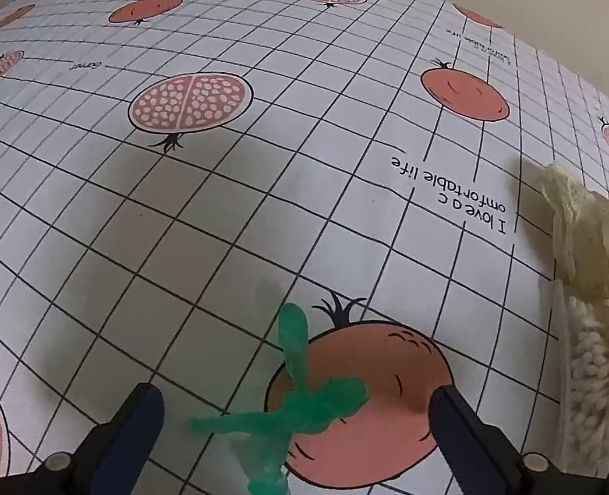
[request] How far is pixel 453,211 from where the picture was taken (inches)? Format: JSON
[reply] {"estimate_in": 6}
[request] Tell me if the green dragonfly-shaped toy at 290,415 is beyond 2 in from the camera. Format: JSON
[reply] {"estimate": true}
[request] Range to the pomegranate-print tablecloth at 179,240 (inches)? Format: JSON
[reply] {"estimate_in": 6}
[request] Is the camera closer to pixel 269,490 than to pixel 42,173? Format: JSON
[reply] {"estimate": true}
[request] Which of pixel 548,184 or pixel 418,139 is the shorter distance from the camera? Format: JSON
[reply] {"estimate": "pixel 548,184"}
